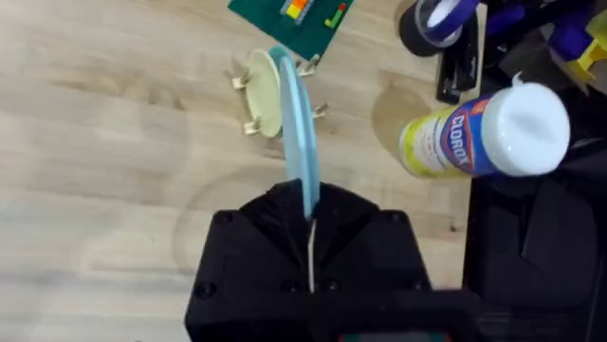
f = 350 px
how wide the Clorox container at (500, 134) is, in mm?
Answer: roughly 98mm
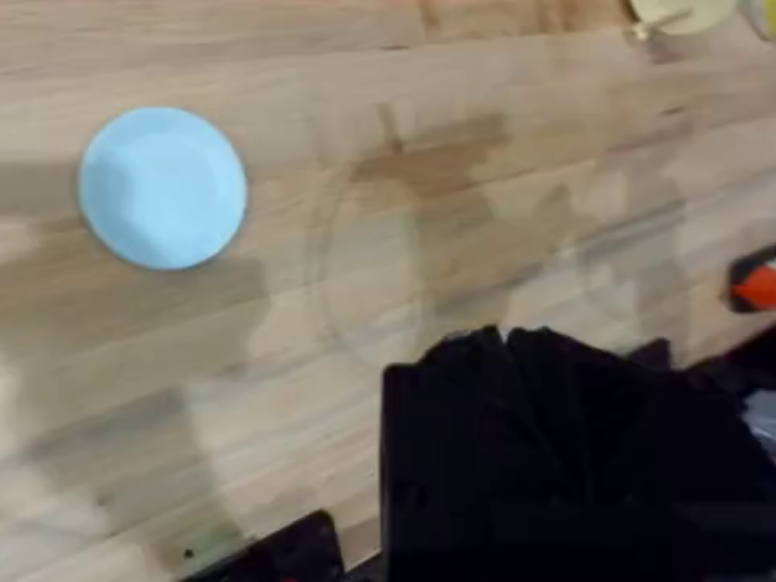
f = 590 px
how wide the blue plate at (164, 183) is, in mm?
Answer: roughly 115mm
